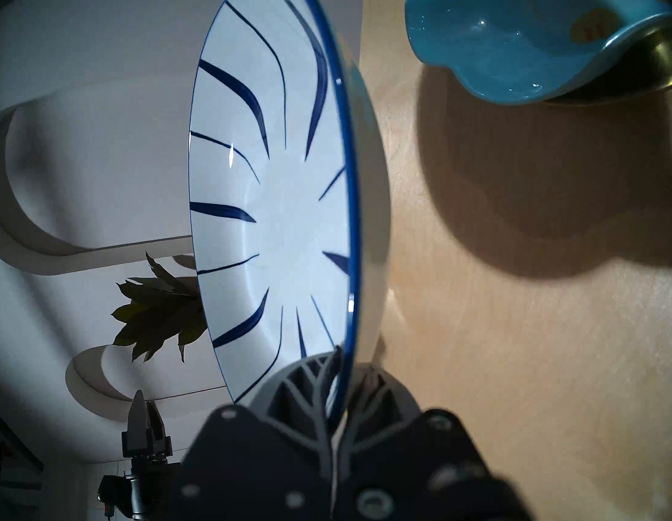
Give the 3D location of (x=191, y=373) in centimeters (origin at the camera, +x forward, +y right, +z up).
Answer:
(203.4, -105.1, -81.9)

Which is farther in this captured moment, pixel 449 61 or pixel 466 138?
pixel 466 138

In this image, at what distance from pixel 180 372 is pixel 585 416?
2.345 meters

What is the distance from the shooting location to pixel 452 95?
0.222 m

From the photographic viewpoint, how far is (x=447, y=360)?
0.281 meters

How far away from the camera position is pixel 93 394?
176.8cm

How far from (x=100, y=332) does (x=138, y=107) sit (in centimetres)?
117.4

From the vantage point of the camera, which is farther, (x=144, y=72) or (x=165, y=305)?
(x=165, y=305)

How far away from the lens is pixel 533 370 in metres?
0.187

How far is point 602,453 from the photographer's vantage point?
0.134m

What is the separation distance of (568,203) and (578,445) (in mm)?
151

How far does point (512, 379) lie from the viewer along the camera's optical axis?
0.206 metres

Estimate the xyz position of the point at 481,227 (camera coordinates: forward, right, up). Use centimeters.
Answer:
(21.9, 11.0, 2.6)

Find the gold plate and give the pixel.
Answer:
(665,69)

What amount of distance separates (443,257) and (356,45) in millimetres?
1285

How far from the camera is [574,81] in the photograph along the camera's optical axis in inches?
3.79

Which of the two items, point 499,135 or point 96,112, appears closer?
point 499,135

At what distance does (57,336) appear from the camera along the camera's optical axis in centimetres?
136.2
